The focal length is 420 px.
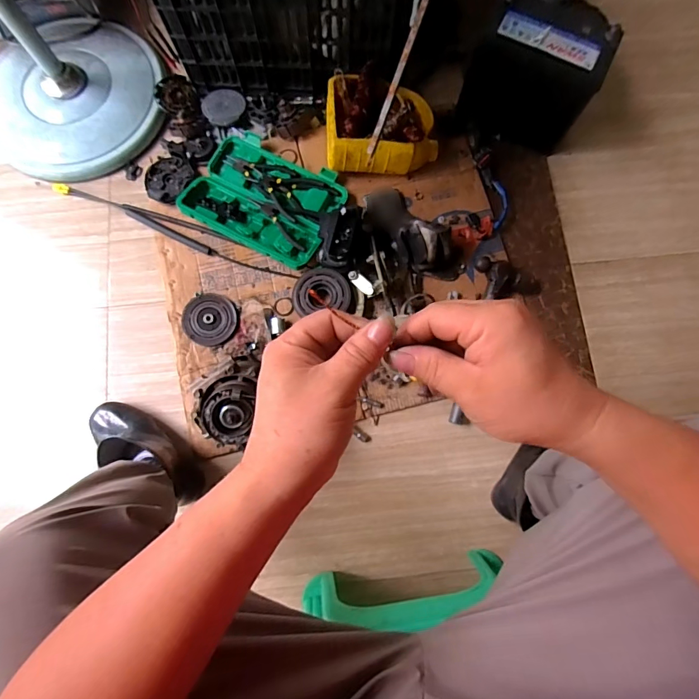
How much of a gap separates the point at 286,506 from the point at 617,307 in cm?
86.9

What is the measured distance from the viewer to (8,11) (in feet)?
2.456

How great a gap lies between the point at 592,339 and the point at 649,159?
0.438m

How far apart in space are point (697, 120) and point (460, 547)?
105.1cm

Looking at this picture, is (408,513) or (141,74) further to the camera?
(141,74)

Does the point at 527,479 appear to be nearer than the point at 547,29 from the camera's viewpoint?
Yes

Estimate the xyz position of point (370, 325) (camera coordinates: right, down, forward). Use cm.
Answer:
(1.3, -1.5, 25.9)

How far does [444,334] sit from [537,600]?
12.28 inches

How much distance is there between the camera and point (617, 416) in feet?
0.794

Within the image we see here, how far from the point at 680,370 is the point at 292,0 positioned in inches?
40.41

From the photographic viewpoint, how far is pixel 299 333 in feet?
0.859

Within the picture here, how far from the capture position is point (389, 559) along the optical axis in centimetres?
75.7

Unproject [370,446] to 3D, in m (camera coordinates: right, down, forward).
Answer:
(0.039, 0.184, 0.789)

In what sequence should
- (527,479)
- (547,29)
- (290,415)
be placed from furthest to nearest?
1. (547,29)
2. (527,479)
3. (290,415)

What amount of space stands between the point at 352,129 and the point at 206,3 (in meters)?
0.341

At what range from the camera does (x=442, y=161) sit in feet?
2.956

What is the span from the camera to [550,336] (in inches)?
33.10

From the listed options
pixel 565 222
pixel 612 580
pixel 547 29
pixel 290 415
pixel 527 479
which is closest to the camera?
pixel 290 415

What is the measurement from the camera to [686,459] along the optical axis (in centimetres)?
23.9

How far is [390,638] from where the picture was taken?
17.09 inches

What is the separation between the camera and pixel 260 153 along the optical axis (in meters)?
0.890

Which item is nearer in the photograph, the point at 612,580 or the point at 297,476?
the point at 297,476

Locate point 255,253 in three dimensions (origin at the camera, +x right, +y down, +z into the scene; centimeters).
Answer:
(-19.5, -19.8, 86.7)
